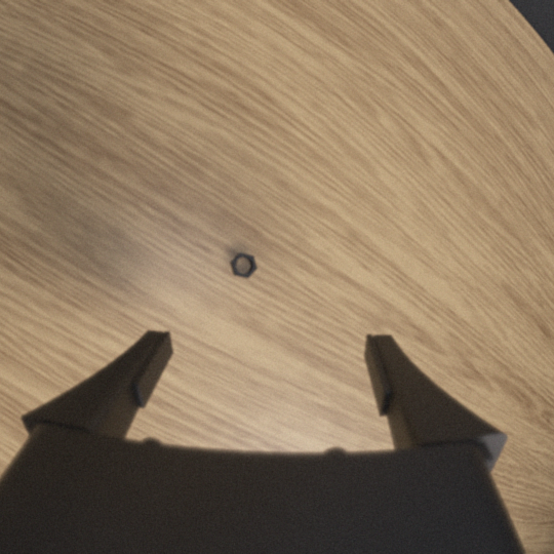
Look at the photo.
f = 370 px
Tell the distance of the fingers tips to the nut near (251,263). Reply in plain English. Distance is 4.4cm.
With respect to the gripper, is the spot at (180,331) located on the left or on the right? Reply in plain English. Easy: left.
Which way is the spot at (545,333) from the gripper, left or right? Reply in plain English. Right, I think.
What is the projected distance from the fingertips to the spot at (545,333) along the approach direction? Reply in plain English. Still 9.9cm.
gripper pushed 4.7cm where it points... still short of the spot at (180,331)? Nope
